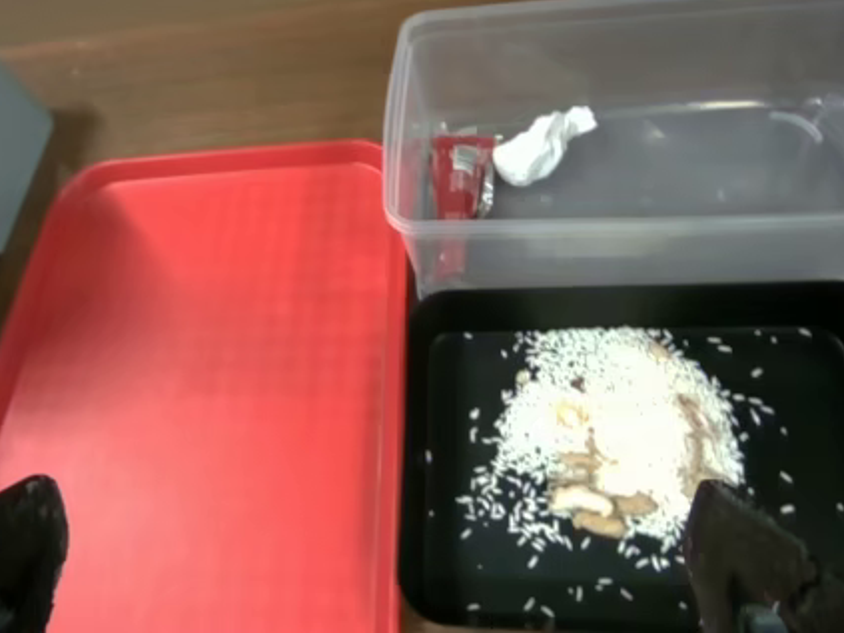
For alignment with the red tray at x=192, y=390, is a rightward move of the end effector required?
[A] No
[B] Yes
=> A
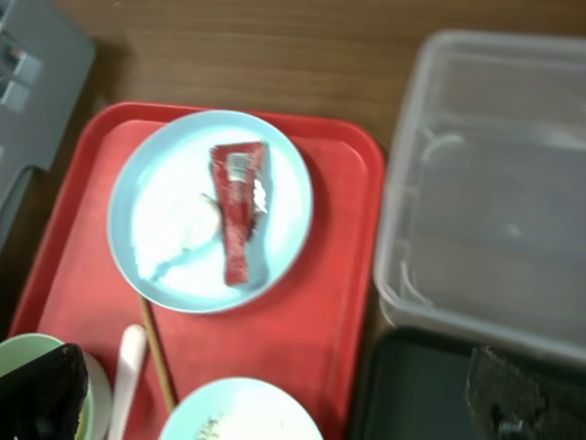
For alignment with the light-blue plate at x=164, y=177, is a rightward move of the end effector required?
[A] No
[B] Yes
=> A
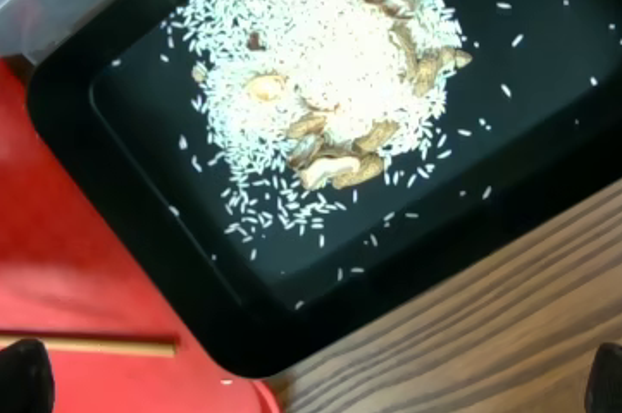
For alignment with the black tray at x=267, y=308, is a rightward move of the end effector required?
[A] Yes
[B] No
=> B
